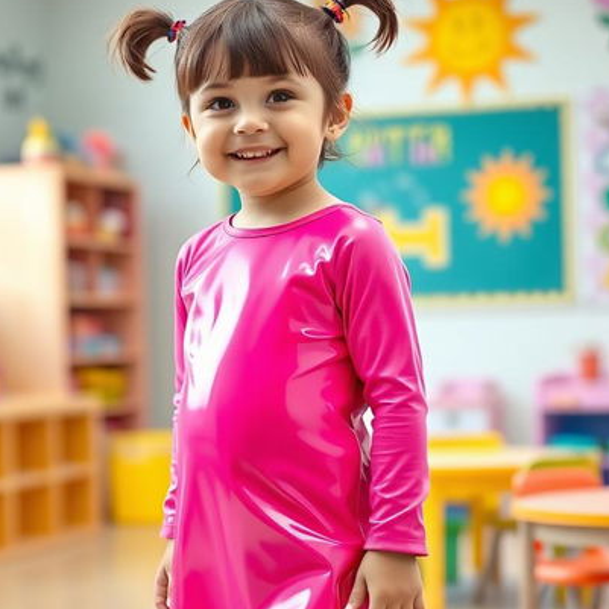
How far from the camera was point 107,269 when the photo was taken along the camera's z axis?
7.72 metres

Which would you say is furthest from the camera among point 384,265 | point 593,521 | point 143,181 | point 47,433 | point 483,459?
point 143,181

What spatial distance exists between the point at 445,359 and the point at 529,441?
0.56 m

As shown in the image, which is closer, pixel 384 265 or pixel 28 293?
pixel 384 265

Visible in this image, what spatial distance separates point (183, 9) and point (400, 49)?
1138 millimetres

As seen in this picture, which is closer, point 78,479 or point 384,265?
point 384,265

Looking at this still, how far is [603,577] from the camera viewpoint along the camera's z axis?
3873mm

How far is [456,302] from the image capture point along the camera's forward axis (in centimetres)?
754

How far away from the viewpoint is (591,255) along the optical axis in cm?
740

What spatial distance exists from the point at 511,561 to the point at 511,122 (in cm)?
233

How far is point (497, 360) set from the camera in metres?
7.51

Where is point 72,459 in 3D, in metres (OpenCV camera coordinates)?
(-1.08, 0.72, 7.19)

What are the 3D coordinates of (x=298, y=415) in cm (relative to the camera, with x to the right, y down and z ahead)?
(-1, 12, 169)

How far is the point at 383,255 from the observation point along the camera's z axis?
1.71m

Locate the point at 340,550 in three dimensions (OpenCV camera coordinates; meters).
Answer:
(0.04, 0.26, 1.68)

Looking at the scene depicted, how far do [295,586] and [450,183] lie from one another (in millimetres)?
6016

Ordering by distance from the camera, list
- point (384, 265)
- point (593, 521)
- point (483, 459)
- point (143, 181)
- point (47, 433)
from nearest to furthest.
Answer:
1. point (384, 265)
2. point (593, 521)
3. point (483, 459)
4. point (47, 433)
5. point (143, 181)

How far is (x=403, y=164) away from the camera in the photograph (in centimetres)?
764

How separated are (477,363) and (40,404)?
2141 millimetres

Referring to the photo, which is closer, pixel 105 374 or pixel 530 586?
pixel 530 586

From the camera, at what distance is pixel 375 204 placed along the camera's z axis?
25.2ft

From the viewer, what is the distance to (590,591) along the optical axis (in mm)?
4912

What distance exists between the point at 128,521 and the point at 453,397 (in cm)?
163
